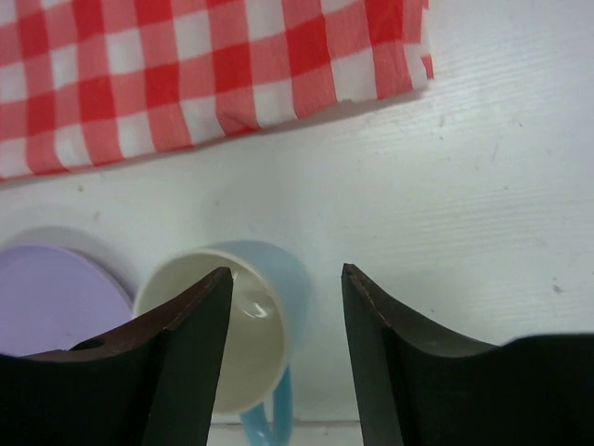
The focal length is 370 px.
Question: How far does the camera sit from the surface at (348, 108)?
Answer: Its depth is about 0.253 metres.

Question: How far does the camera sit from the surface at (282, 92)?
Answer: Its depth is about 0.246 metres.

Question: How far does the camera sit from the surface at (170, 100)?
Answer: Its depth is about 0.268 metres.

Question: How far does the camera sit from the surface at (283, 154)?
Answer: Its depth is about 0.265 metres.

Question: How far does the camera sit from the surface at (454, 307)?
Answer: Its depth is about 0.246 metres.

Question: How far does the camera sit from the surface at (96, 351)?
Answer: Its depth is about 0.067 metres.

